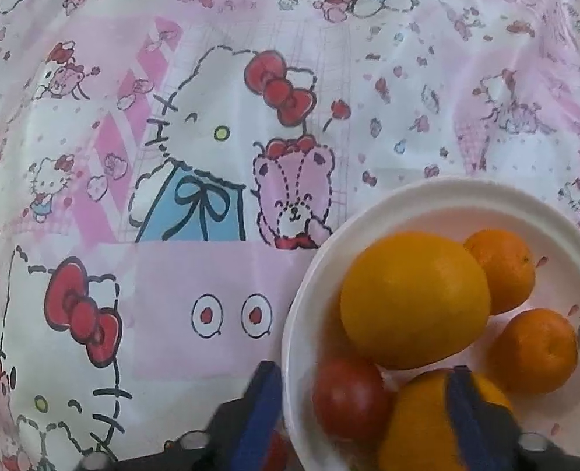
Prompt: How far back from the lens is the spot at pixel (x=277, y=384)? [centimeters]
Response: Around 10.7 centimeters.

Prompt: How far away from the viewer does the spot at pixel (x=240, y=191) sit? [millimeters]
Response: The spot at pixel (x=240, y=191) sits about 171 millimeters away.

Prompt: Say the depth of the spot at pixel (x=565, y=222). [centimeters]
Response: Somewhere near 16.0 centimeters.

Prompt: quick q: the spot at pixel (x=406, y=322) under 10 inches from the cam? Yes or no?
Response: yes

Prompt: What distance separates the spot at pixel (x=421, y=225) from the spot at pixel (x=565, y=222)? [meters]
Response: The distance is about 0.090 meters.

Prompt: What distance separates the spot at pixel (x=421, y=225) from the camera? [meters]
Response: Approximately 0.169 meters.

